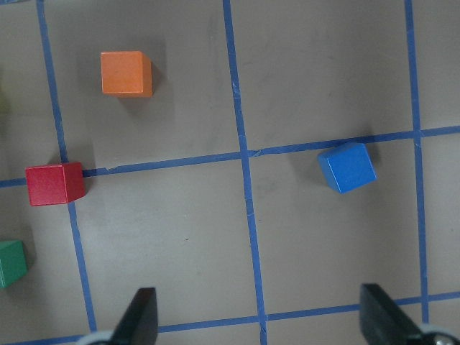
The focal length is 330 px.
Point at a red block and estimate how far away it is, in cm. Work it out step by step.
Location: (54, 183)
Opposite edges: (53, 165), (57, 203)
Size in pixels = sqrt((57 - 53)**2 + (203 - 165)**2) = 38 px
Real size ~ 4.8 cm
Depth = focal length * real size / size in pixels = 330 * 4.8 / 38 = 41.7 cm
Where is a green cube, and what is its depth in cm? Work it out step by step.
Location: (13, 267)
Opposite edges: (13, 241), (13, 282)
Size in pixels = 282 - 241 = 41 px
Real size ~ 5.4 cm
Depth = focal length * real size / size in pixels = 330 * 5.4 / 41 = 43.5 cm
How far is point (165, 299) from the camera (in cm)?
48.0
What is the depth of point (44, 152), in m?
0.455
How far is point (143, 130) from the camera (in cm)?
45.2
